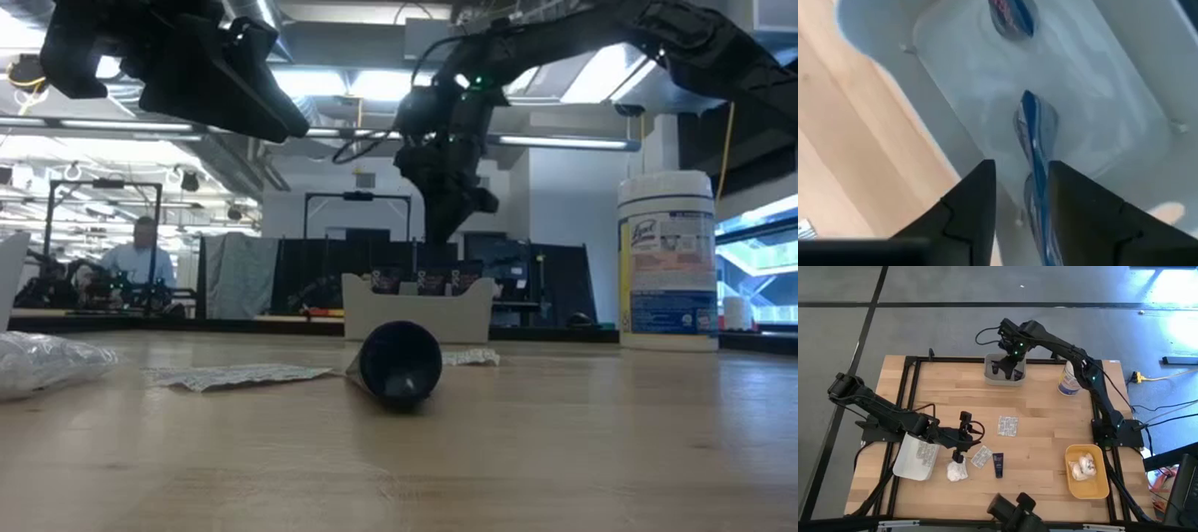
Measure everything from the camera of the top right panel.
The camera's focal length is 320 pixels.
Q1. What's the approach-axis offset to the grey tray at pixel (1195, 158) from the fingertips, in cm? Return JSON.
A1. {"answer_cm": 7}

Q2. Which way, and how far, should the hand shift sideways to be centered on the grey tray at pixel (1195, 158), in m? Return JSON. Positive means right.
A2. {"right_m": 0.11}

